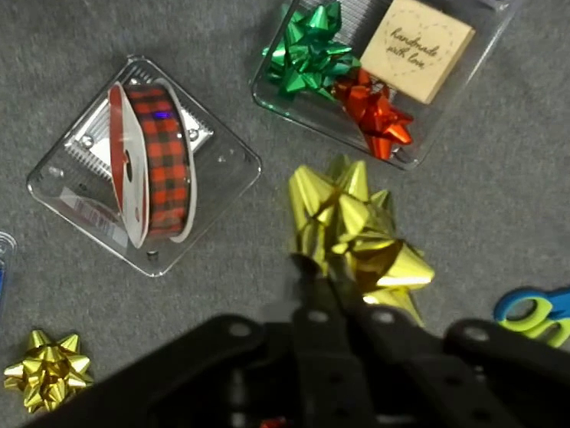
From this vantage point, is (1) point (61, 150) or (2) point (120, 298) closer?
(1) point (61, 150)

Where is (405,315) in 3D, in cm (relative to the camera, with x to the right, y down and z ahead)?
(2.7, 2.4, 13.3)

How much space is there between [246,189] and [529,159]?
0.725 feet

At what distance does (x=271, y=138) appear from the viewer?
0.41 metres

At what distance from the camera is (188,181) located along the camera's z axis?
0.30 meters

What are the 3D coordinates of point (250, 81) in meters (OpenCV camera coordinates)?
(-0.025, -0.090, 0.388)

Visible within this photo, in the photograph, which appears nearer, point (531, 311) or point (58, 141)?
point (58, 141)

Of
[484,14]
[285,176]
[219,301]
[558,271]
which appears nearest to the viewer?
[484,14]

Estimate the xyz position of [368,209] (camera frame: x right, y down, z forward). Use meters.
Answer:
(0.024, -0.001, 0.167)

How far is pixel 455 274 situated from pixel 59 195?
1.094 ft

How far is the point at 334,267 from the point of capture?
158 millimetres

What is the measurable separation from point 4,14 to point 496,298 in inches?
17.62

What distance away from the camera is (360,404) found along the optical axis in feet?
0.30

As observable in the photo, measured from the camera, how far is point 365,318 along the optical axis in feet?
0.42

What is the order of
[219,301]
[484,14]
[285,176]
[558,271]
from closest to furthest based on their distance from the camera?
[484,14] → [285,176] → [219,301] → [558,271]

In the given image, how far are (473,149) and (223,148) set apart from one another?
19.0cm

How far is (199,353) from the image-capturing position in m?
0.11

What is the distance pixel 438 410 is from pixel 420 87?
301 mm

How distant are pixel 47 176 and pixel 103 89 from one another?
0.246ft

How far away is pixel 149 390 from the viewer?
9.6 cm

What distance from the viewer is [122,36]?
35.3 centimetres

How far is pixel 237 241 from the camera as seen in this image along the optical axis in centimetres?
43.5

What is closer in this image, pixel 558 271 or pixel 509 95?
pixel 509 95
